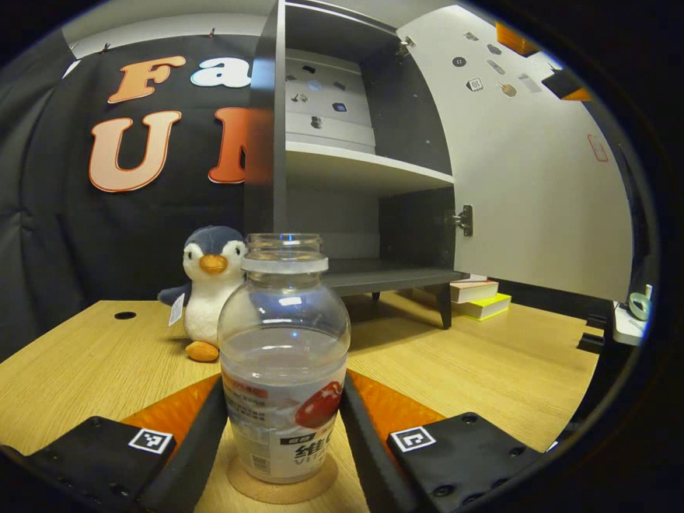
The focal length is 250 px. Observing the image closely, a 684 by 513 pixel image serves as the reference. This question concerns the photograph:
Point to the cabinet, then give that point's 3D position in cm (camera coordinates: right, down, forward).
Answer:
(345, 143), at (2.6, -34.6, 61.5)

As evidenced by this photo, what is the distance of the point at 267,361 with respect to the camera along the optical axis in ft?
0.308

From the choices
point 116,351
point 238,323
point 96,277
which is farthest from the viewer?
point 96,277

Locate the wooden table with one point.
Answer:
[81, 368]

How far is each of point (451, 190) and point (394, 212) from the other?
18.8cm

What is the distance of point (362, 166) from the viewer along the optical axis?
0.353m

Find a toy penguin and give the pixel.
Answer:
[207,291]

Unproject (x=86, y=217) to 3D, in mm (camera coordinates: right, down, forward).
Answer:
(-736, -148, 432)

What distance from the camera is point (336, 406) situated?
0.368 feet

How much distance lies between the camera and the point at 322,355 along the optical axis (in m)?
0.104

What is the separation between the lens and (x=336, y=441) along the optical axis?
17.9cm

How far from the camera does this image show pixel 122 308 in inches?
17.54

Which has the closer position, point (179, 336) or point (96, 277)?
point (179, 336)

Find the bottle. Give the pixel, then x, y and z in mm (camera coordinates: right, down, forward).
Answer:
(284, 356), at (-23, 48, 96)

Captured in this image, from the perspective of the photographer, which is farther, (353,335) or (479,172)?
(353,335)

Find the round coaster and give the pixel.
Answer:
[286, 491]

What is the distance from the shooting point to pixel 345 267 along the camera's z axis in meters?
0.483

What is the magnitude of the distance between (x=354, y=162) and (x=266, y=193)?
0.133m

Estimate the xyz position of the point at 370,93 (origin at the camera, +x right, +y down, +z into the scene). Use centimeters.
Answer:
(13.3, -58.6, 63.9)

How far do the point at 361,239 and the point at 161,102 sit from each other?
2.675ft

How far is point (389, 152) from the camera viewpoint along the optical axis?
0.609 meters

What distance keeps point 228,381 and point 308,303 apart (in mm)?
59
